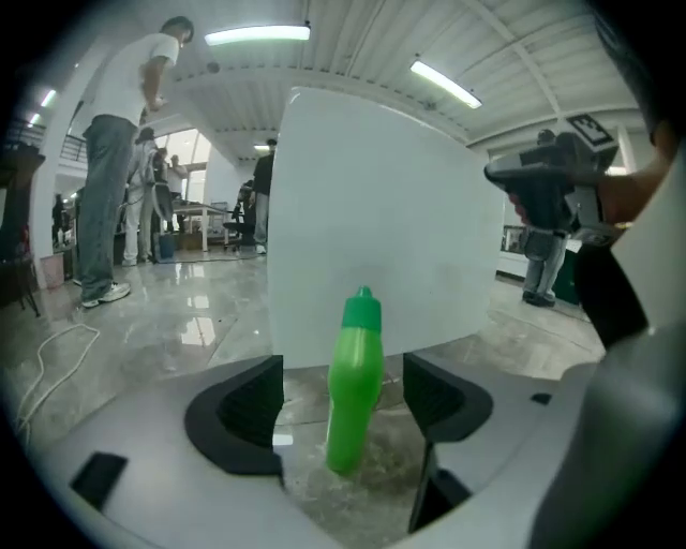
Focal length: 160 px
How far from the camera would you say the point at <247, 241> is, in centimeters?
253.5 centimeters
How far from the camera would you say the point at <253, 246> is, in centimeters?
259.2 centimeters
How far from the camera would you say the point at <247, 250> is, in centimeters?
246.1 centimeters
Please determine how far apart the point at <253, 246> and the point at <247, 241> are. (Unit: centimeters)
13.5 centimeters
